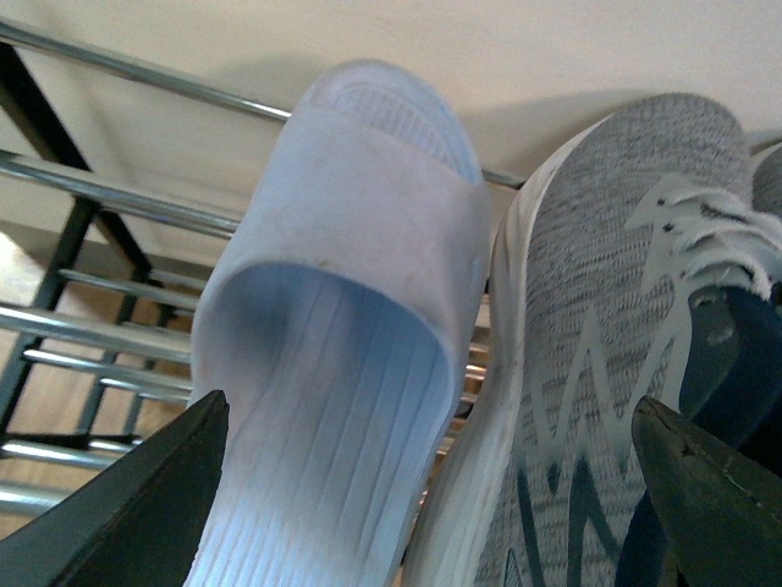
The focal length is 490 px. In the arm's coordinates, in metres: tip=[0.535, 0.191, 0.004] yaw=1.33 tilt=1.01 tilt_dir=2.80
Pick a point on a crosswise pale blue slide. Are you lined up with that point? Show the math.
Crosswise pale blue slide: pixel (335, 317)
Where the gripper would land if lowered straight down: (383, 455)
Gap right in the picture ≈ -0.018 m
Gap up in the picture ≈ 0.041 m
Picture right, in the arm's axes = (cos(yaw), sin(yaw)) = (cos(1.33), sin(1.33)) = (0.238, 0.971)
Picture up, in the arm's axes = (-sin(yaw), cos(yaw)) = (-0.971, 0.238)
Move = gap right · picture right + gap up · picture up = -0.018 · (0.238, 0.971) + 0.041 · (-0.971, 0.238) = (-0.044, -0.008) m
Goal = tip + move = (0.535, 0.191) + (-0.044, -0.008) = (0.491, 0.183) m
Length of the move = √((-0.044)² + (-0.008)²) = 0.045 m
Lined up (within 0.02 m)? 0.045 ≥ 0.02, so no
